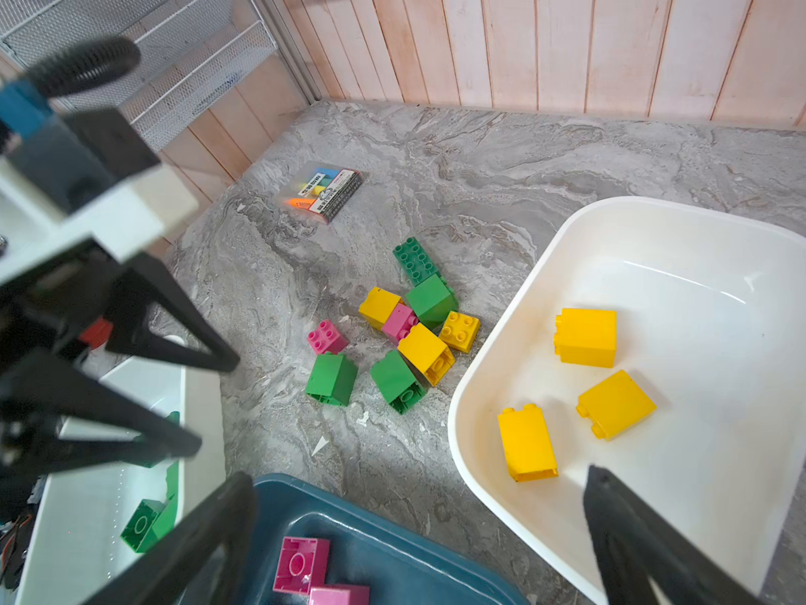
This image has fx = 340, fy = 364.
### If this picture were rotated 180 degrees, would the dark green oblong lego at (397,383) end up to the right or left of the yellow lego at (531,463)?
right

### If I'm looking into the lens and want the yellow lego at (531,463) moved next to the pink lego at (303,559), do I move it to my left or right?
right

